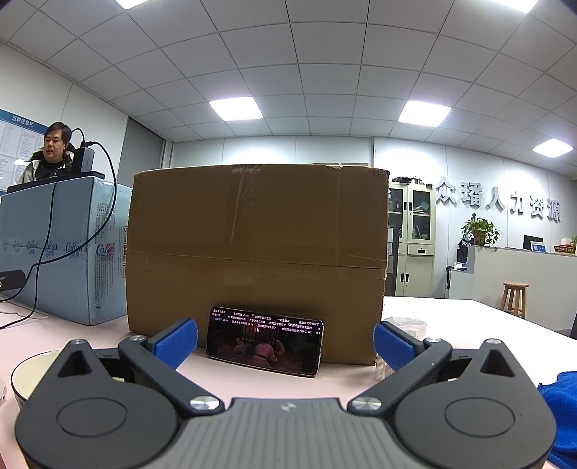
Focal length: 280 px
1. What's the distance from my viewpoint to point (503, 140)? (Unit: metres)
around 2.994 metres
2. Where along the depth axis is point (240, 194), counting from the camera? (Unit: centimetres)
around 38.7 centimetres
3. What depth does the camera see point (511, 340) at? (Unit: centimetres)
around 39.4 centimetres
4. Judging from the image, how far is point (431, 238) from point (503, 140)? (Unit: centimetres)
around 194.6 centimetres
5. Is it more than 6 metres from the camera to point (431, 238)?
no
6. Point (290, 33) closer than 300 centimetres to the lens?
yes
